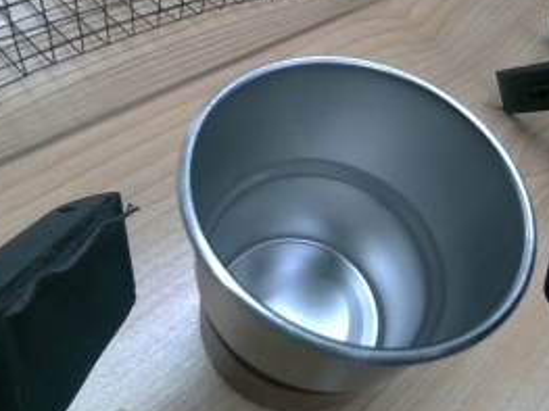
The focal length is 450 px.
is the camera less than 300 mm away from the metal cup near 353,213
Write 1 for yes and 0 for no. 1
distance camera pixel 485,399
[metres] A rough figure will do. Relative to the camera, pixel 485,399 sits at a depth of 0.16 m.
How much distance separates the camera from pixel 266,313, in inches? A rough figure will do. From where the picture was taken, pixel 266,313 is about 3 in away.
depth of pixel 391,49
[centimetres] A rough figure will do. Pixel 391,49 is at a depth of 26 cm.
